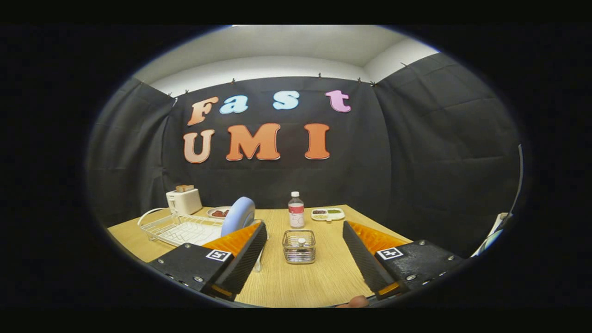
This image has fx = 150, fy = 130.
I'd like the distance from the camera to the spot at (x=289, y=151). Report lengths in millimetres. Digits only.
849
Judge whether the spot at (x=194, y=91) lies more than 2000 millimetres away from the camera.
no
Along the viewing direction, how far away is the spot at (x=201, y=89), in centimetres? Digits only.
80.6
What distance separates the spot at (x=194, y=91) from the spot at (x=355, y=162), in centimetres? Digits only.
133.6
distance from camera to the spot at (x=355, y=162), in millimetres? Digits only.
875
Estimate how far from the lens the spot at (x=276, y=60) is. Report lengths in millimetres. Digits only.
951
